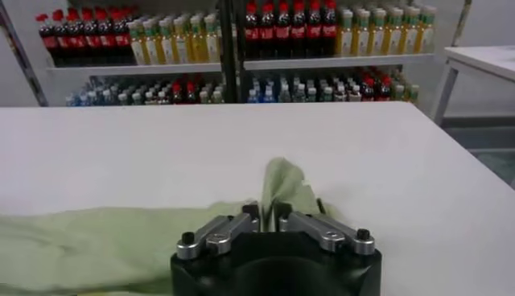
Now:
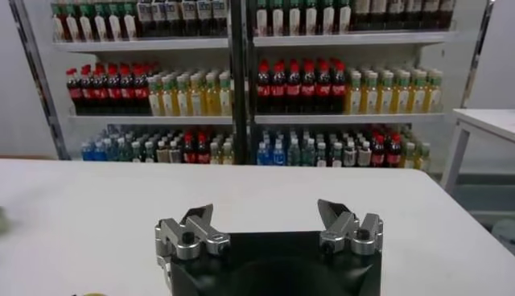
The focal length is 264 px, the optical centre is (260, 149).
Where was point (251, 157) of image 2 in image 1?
hidden
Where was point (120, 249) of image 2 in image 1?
[122, 178]
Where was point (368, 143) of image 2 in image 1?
[358, 87]
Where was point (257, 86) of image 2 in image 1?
[244, 29]
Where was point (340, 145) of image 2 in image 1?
[331, 89]
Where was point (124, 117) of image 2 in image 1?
[107, 67]
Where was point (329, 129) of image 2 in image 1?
[319, 75]
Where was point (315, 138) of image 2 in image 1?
[305, 84]
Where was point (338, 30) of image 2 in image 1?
out of view
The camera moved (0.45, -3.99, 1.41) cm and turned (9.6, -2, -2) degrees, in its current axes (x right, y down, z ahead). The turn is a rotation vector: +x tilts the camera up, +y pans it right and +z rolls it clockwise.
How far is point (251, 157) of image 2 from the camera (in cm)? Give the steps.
Same point in image 1: hidden, so can't triangulate
Depth ≈ 133.3 cm
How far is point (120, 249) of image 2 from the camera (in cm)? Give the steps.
Same point in image 1: (122, 178)
Lens distortion: small
Corrected for the turn = (122, 178) rotated by (-9.6, 2, 2) degrees = (128, 218)
Disparity in y = 218 - 249 = -31 px
Pixels from centre = 218 - 149 = 69 px
Depth = (focal length * move down - pixels from centre * move ahead) / disparity = (264 * (-3.99) - 69 * 1.41) / (-31) = (-1053.36 - 97.29) / (-31) = -1150.65 / (-31) = 37.1 cm
